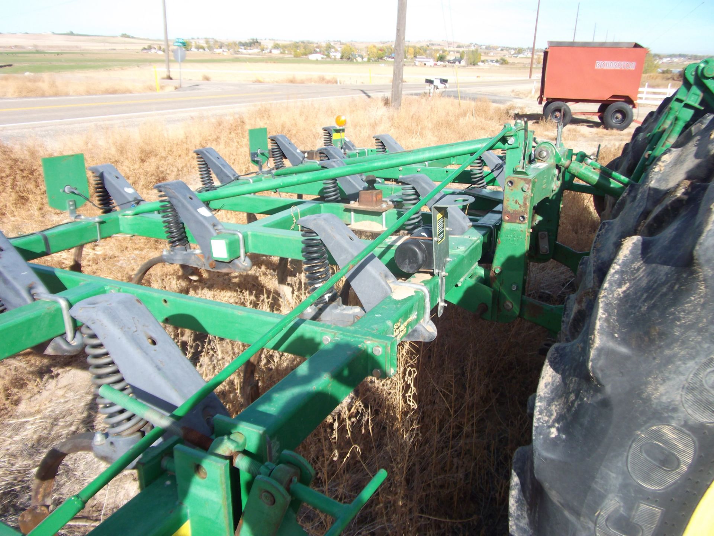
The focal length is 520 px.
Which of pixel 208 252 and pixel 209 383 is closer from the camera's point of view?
pixel 209 383

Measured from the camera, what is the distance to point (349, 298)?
425 cm

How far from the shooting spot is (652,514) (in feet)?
4.13

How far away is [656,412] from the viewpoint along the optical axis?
122 cm

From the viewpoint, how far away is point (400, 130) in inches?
505

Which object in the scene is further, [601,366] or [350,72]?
[350,72]

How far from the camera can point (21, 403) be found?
3.27 meters

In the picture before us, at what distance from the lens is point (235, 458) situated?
1.09 m

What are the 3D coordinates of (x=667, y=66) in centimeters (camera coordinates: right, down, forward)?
(3841, -2494, 6397)

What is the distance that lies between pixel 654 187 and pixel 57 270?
2.53 metres

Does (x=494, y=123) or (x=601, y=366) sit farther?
(x=494, y=123)

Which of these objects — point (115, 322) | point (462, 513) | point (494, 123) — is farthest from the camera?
point (494, 123)

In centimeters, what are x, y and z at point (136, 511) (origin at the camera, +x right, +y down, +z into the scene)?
(-48, 53, 113)

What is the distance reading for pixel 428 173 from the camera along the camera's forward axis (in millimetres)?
4602

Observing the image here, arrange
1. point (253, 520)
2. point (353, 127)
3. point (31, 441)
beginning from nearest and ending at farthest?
point (253, 520) → point (31, 441) → point (353, 127)

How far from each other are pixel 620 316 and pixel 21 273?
2.16 meters

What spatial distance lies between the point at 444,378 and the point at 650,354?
2012 mm

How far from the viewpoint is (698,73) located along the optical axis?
3.24m

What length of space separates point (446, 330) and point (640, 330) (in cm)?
267

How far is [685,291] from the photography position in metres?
1.22

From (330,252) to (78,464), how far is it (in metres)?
1.90

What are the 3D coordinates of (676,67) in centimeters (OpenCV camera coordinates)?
(3346, -2092, 5416)

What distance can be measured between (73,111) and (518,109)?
16287 millimetres
